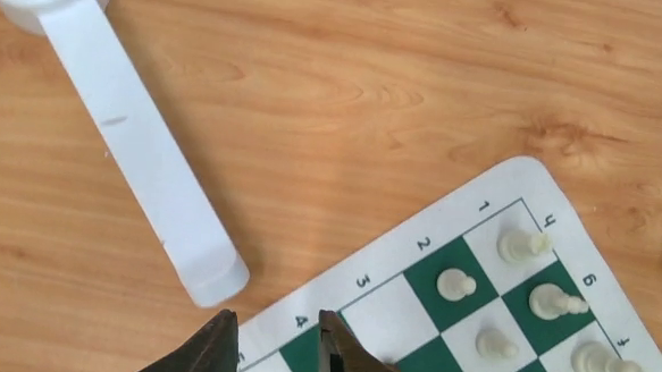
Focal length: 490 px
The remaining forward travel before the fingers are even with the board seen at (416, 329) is 5.3 cm.
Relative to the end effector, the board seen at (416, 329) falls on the right.
